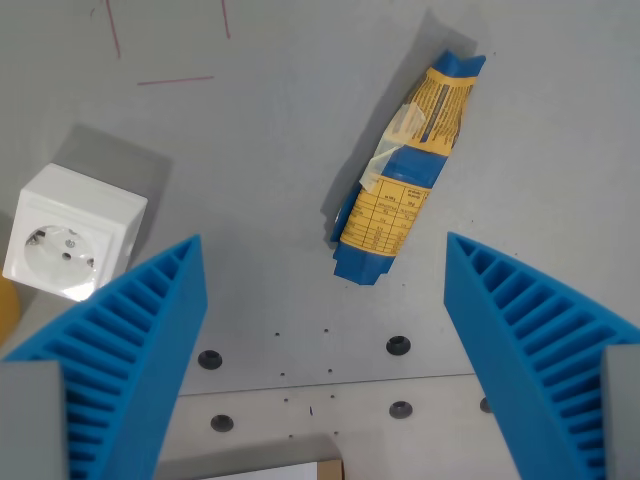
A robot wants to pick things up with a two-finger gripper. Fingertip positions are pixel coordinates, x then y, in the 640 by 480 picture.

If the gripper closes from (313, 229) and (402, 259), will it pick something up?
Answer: No

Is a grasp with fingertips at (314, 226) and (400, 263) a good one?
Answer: No

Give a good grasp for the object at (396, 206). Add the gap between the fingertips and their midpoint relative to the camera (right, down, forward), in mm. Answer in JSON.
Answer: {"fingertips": [[353, 145], [444, 185]], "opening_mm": 64, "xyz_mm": [49, -55, 379]}

